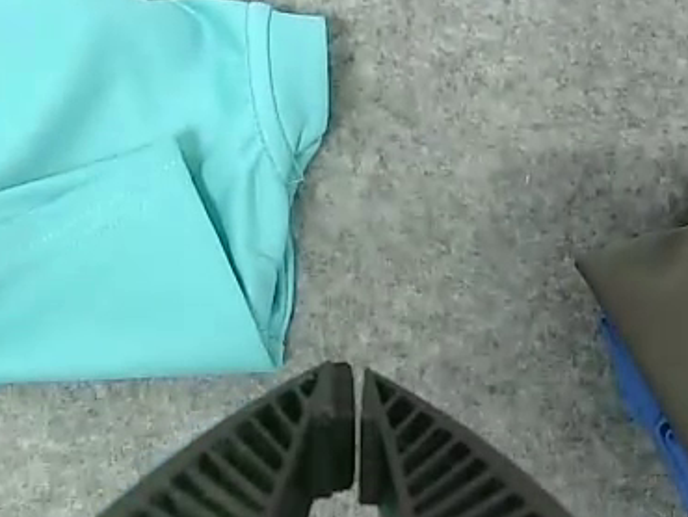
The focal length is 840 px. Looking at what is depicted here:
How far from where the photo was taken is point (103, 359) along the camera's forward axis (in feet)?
0.921

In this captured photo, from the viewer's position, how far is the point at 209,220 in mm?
282

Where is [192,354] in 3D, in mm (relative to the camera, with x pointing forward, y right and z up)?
(282, -50, -32)

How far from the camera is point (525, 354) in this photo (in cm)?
30.6

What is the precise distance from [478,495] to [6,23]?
0.265 m

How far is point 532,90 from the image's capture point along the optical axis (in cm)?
32.3

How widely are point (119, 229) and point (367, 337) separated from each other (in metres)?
0.092

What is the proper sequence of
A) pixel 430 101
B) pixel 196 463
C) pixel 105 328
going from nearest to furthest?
1. pixel 196 463
2. pixel 105 328
3. pixel 430 101

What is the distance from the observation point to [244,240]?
0.284m

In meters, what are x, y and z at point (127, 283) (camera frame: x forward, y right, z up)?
(0.282, -0.071, -0.008)

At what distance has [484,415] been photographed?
301 millimetres

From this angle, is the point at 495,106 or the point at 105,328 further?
the point at 495,106

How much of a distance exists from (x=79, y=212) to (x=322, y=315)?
0.089 meters

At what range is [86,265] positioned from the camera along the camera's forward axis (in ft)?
0.926

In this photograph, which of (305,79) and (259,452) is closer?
(259,452)

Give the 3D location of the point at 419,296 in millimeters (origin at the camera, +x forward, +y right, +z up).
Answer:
(306, 28, -14)

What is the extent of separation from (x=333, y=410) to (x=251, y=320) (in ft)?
0.527

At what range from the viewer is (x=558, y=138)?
1.046ft

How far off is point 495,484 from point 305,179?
217 mm

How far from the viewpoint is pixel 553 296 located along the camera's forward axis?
310 mm

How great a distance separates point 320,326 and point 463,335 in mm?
52

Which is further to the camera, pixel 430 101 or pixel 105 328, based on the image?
pixel 430 101

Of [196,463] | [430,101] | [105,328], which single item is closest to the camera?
[196,463]
